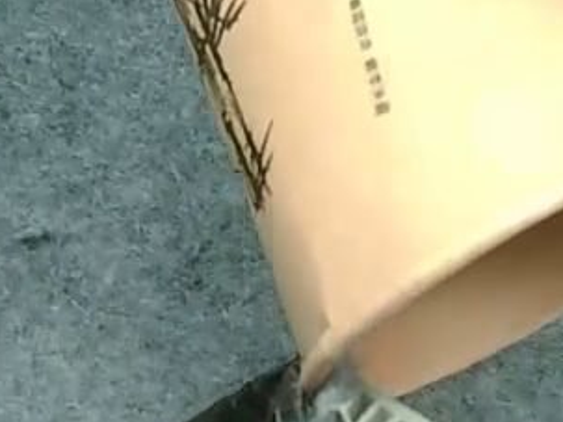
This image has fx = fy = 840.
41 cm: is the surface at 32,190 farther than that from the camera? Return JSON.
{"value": false}
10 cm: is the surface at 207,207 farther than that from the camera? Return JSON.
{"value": true}
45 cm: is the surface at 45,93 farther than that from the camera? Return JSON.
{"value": false}
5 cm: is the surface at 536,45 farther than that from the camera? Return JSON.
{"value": true}
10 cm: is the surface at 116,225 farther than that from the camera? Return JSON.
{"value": true}
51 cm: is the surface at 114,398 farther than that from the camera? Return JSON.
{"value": false}
